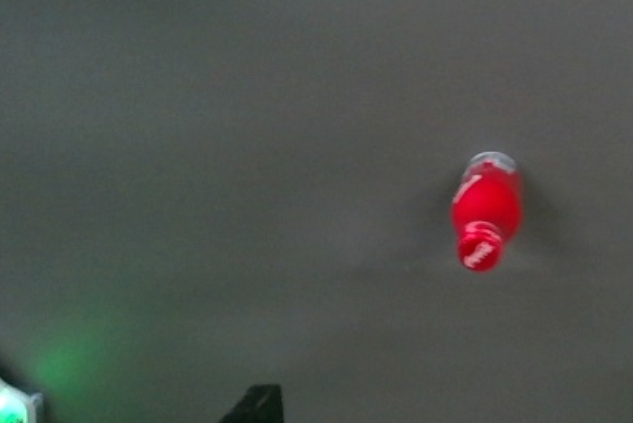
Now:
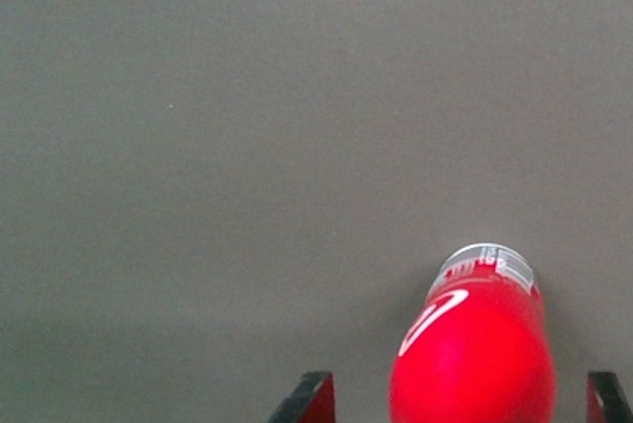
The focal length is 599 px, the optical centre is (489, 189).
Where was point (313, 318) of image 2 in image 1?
[402, 199]
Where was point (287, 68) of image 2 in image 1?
[372, 70]
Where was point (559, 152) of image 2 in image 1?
[523, 99]
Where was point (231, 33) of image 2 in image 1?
[340, 54]
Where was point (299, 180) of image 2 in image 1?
[386, 128]
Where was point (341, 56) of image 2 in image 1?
[400, 60]
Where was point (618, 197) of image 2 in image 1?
[557, 119]
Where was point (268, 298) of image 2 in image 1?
[378, 191]
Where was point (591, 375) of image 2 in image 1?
on the gripper
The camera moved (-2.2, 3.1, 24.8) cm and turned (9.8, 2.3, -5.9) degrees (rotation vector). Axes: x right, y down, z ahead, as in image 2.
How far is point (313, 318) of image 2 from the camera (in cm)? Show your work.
Same point in image 1: (402, 199)
Lens distortion: small
Corrected for the turn = (402, 199) rotated by (-9.8, -2.3, 5.9) degrees = (370, 292)
Shift in x = 370 − 313 = 57 px
Pixels from centre = 370 − 489 = -119 px
Depth = (focal length × move right − pixels from centre × move ahead) / shift = (599 × (-2.2) − (-119) × 24.8) / 57 = (-1317.8 − (-2951.2)) / 57 = 1633.4 / 57 = 28.7 cm
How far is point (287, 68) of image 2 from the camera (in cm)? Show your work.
Same point in image 1: (372, 70)
Lens distortion: small
Corrected for the turn = (372, 70) rotated by (-9.8, -2.3, 5.9) degrees = (357, 161)
Shift in y = 161 − 68 = 93 px
Pixels from centre = 161 − 189 = -28 px
Depth = (focal length × move down − pixels from centre × move ahead) / shift = (599 × 3.1 − (-28) × 24.8) / 93 = (1856.9 − (-694.4)) / 93 = 2551.3 / 93 = 27.4 cm
